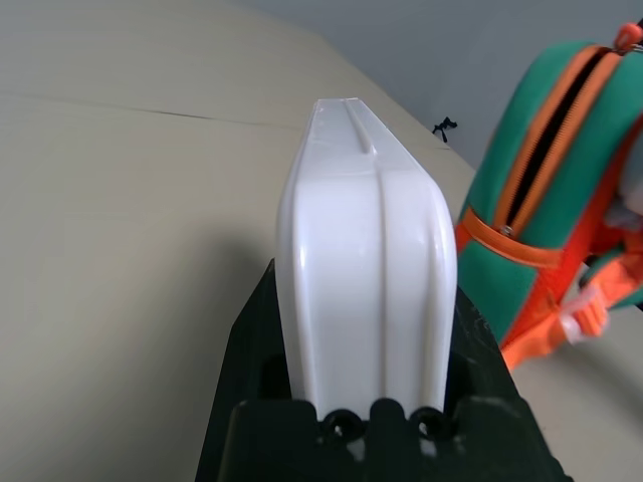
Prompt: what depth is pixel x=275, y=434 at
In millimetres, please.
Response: 61 millimetres

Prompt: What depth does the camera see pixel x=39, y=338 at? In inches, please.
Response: 7 inches

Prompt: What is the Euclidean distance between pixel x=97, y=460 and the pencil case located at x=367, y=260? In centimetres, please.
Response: 17 centimetres

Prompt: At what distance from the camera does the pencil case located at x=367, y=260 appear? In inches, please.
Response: 3 inches

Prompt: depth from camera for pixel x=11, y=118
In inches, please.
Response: 11 inches

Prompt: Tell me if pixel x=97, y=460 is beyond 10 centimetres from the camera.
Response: Yes

